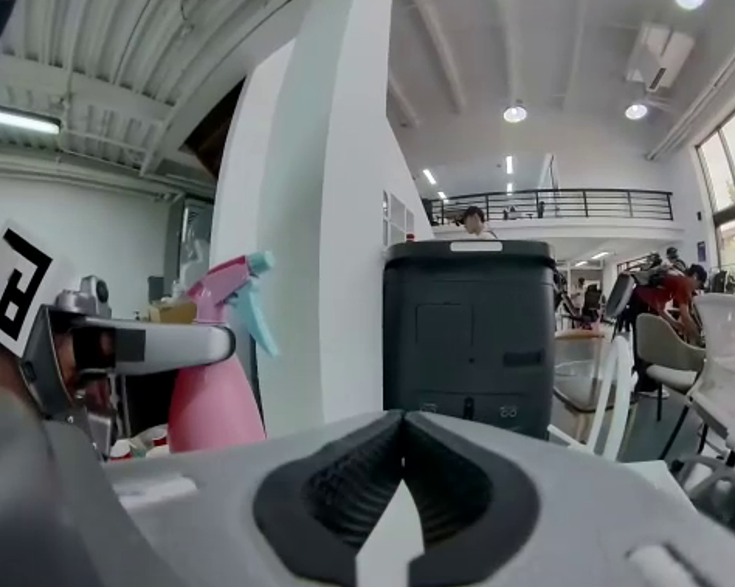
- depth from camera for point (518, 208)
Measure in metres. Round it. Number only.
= 4.68
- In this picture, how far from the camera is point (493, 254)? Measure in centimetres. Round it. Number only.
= 53
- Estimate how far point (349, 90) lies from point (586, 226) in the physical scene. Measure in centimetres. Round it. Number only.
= 559
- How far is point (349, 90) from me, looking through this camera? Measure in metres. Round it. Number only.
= 0.46
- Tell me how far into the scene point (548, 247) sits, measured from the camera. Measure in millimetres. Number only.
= 494
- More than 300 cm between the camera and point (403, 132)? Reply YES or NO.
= YES.
